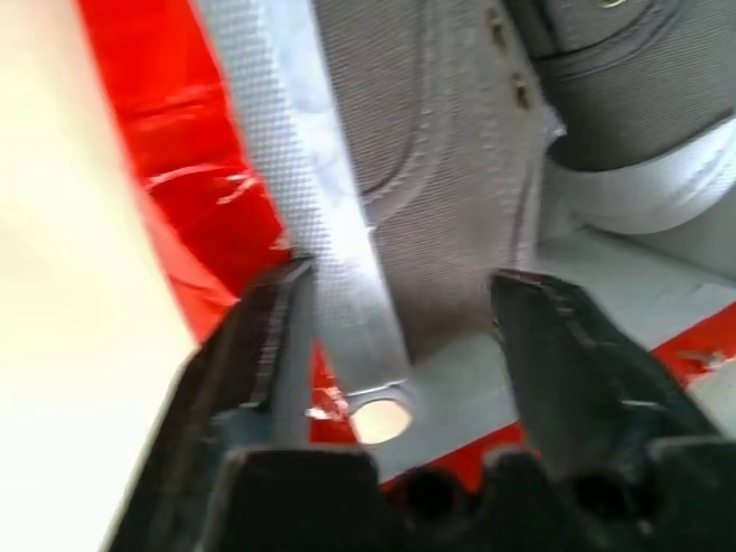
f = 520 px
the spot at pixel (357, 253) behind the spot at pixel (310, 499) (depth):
50 millimeters
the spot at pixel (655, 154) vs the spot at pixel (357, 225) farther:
the spot at pixel (655, 154)
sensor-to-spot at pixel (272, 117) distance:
88 millimeters
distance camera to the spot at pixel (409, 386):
127 millimeters
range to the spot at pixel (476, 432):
117 millimeters
